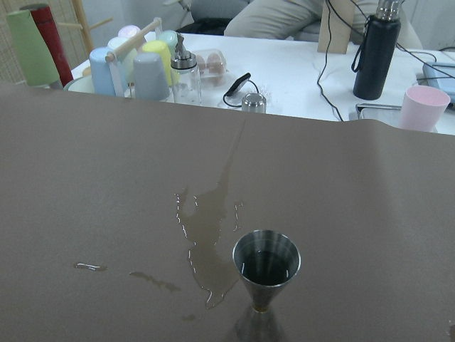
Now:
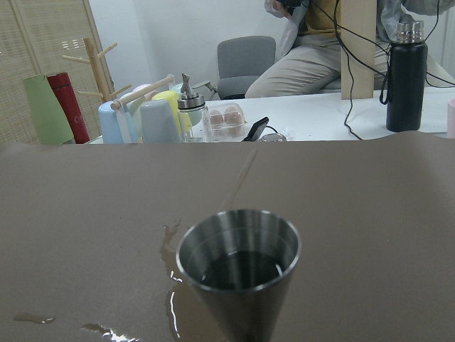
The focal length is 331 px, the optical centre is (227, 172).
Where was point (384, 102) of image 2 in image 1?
[355, 70]
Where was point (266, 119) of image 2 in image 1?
[248, 75]
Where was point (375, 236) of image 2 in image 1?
[332, 214]
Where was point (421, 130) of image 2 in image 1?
[381, 98]
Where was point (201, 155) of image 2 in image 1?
[195, 120]
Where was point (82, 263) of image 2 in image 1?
[115, 222]
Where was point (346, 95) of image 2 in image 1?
[322, 49]
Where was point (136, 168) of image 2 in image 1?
[137, 129]
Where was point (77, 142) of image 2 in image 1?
[62, 81]
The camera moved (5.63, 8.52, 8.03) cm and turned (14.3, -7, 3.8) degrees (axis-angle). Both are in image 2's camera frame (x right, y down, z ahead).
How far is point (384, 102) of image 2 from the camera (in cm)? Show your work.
Match in image 1: (355, 70)
Lens distortion: small
Without the rotation = (355, 70) rotated by (-14.3, 7, -3.8) degrees = (392, 143)
Shift in y = 143 - 102 = 41 px
Pixels from centre = 143 - 172 = -29 px
Depth = (focal length * move down - pixels from centre * move ahead) / shift = (331 * 8.52 - (-29) * 8.03) / 41 = (2820.12 - (-232.87)) / 41 = 3052.99 / 41 = 74.5 cm
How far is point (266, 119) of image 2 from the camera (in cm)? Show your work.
Match in image 1: (248, 75)
Lens distortion: small
Without the rotation = (248, 75) rotated by (-14.3, 7, -3.8) degrees = (284, 157)
Shift in y = 157 - 119 = 38 px
Pixels from centre = 157 - 172 = -15 px
Depth = (focal length * move down - pixels from centre * move ahead) / shift = (331 * 8.52 - (-15) * 8.03) / 38 = (2820.12 - (-120.45)) / 38 = 2940.57 / 38 = 77.4 cm
